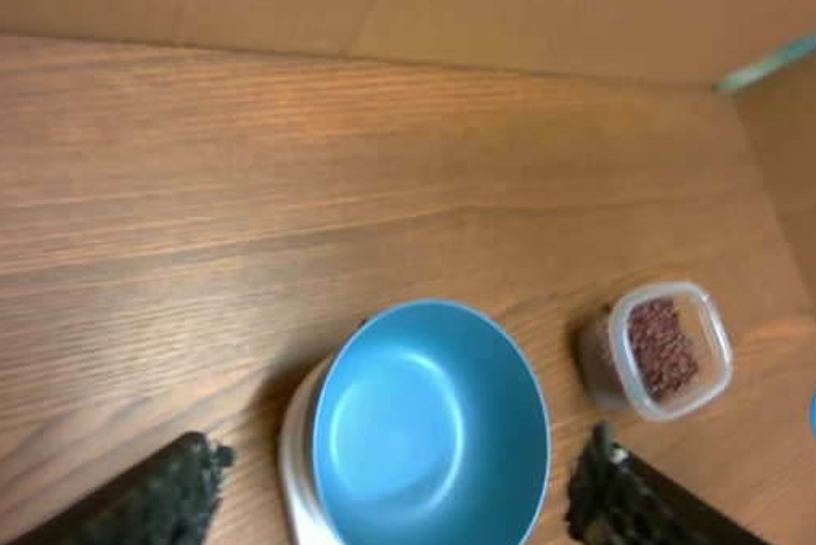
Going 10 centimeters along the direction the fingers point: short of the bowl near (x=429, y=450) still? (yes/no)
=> yes
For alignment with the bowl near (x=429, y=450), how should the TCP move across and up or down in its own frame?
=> right 2 centimeters and down 20 centimeters
